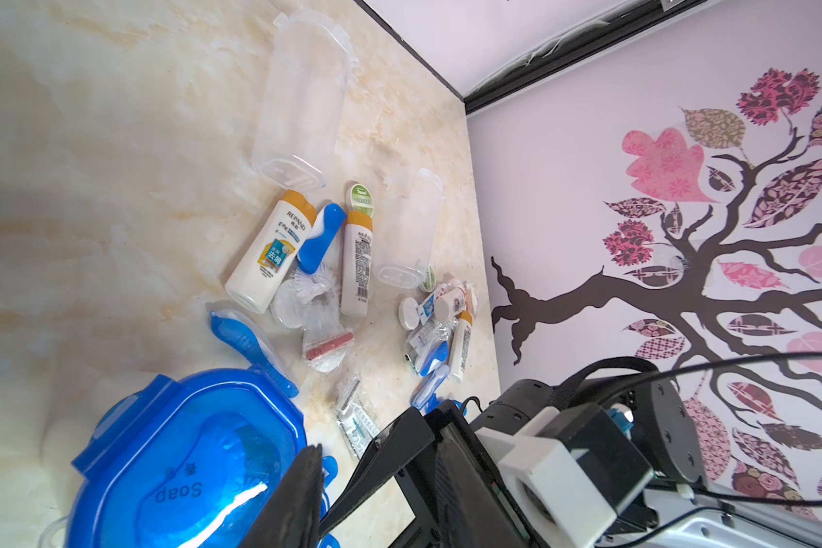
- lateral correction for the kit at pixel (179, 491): left
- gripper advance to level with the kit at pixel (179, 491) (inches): 0.5
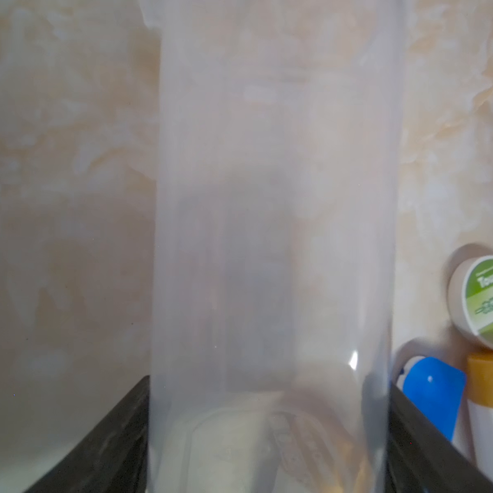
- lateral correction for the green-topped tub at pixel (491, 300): right
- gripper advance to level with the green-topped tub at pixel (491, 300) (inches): 2.0
